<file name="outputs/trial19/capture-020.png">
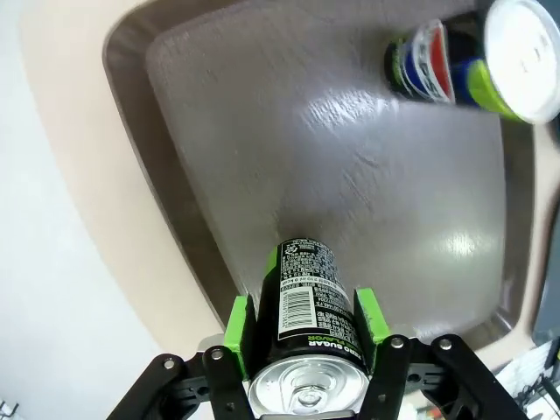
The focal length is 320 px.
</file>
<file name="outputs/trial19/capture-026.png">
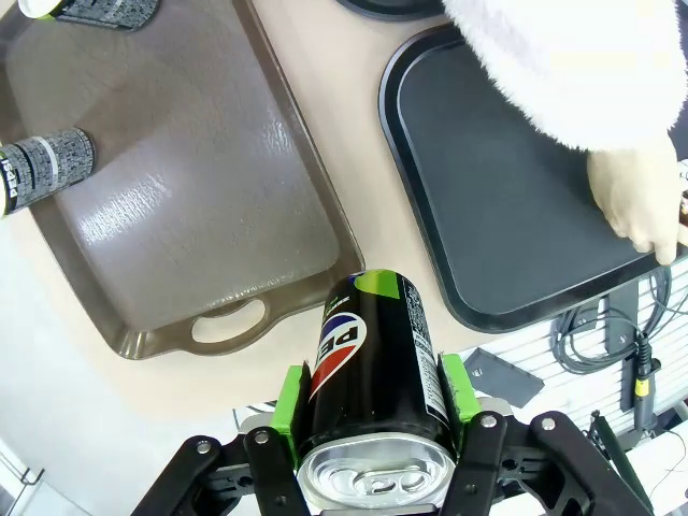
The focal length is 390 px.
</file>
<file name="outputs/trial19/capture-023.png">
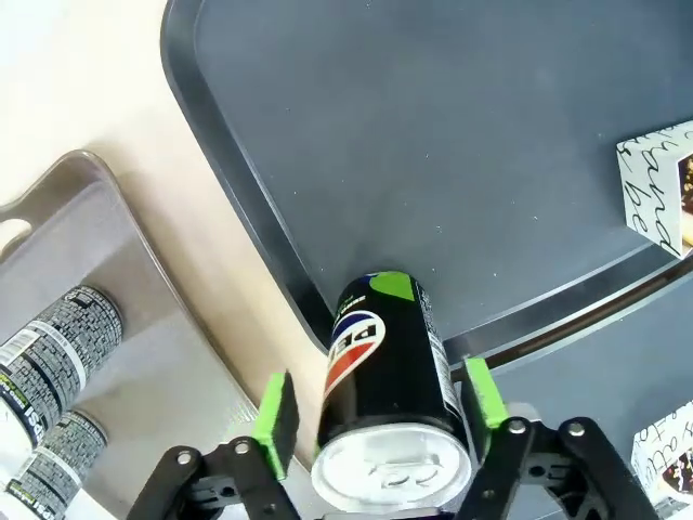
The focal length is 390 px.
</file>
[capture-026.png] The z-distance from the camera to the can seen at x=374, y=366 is 12.3 cm.
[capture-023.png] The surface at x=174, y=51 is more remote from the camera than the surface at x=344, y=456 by 5.8 cm.
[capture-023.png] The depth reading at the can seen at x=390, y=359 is 13.2 cm.
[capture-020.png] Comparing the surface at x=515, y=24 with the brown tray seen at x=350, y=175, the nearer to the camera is the surface at x=515, y=24.
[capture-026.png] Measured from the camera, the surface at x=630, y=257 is 30.8 cm away.
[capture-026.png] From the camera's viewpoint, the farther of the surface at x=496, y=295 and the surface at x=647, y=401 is the surface at x=647, y=401.
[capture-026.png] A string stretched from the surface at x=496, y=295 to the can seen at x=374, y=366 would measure 24.5 cm.
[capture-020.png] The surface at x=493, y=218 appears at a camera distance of 23.9 cm.
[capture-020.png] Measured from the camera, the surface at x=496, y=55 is 8.3 cm away.
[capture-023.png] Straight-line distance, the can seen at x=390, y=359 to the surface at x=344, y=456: 3.8 cm.
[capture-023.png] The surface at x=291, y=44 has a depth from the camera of 16.6 cm.
